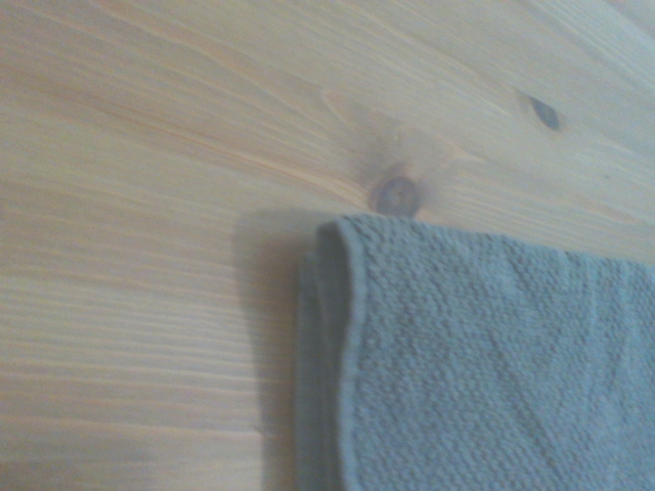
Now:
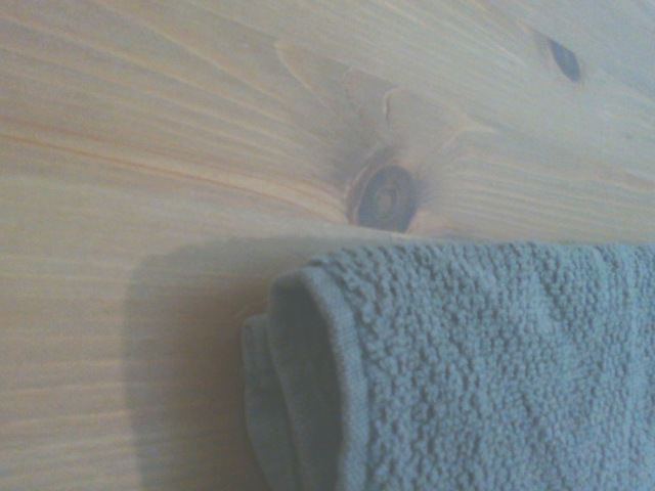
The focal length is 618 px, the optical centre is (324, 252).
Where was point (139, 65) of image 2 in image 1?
[241, 100]
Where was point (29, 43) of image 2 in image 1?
[183, 85]
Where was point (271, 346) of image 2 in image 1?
[318, 267]
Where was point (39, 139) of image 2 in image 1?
[188, 137]
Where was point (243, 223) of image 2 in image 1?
[300, 199]
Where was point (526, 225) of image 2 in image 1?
[509, 230]
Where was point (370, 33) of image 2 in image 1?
[386, 88]
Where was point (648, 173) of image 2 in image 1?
[623, 205]
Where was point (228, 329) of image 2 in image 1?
[291, 262]
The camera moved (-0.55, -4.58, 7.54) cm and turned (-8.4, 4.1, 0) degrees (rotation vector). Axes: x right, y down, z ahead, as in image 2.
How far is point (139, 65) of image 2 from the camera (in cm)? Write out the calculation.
Match in image 1: (241, 100)
Lens distortion: small
With the camera's turn undone = (241, 100) rotated by (8.4, -4.1, 0) degrees = (190, -3)
Disparity in y = -3 - 65 = -68 px
Pixels from centre = -3 - 252 = -255 px
Depth = (focal length * move down - pixels from centre * move ahead) / disparity = (618 * (-4.58) - (-255) * 7.54) / (-68) = (-2830.44 - (-1922.7)) / (-68) = -907.74 / (-68) = 13.3 cm
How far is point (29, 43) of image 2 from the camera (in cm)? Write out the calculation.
Match in image 1: (183, 85)
Lens distortion: small
With the camera's turn undone = (183, 85) rotated by (8.4, -4.1, 0) degrees = (127, -22)
Disparity in x = 127 - 29 = 98 px
Pixels from centre = 127 - 324 = -197 px
Depth = (focal length * move right - pixels from centre * move ahead) / disparity = (618 * (-0.55) - (-197) * 7.54) / 98 = (-339.9 - (-1485.38)) / 98 = 1145.48 / 98 = 11.7 cm
